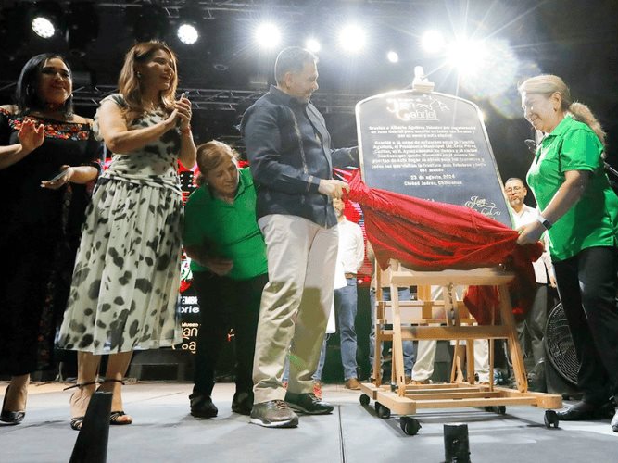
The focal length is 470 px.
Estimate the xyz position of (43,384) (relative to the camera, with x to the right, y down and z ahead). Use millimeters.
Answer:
(-3056, 1762, 5351)

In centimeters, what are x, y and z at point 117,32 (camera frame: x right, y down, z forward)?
(-270, -280, 657)

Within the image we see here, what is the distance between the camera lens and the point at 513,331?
2251 mm

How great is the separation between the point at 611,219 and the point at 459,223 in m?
0.72

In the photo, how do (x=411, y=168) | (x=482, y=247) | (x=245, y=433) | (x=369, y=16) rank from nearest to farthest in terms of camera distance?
(x=245, y=433) < (x=482, y=247) < (x=411, y=168) < (x=369, y=16)

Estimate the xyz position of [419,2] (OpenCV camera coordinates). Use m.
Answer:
(1.33, -2.78, 5.68)

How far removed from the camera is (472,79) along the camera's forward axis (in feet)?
22.1

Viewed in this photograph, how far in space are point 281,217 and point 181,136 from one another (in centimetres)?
60

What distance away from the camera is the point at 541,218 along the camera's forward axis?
214cm

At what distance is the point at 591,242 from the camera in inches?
85.6

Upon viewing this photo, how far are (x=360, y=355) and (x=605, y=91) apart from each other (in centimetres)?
452

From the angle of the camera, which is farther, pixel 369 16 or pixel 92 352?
pixel 369 16

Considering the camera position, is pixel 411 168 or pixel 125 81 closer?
pixel 125 81

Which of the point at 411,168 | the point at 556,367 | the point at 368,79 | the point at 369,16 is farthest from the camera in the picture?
the point at 368,79

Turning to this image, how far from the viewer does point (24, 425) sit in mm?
2080

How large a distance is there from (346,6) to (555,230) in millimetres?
4425

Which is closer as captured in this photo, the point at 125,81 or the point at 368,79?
the point at 125,81

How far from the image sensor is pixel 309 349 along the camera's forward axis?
8.00 ft

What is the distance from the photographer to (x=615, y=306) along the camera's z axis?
82.4 inches

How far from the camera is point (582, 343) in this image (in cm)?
241

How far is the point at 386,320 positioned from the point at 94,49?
6195mm

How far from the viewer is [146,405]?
10.1 ft

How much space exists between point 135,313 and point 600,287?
2034mm
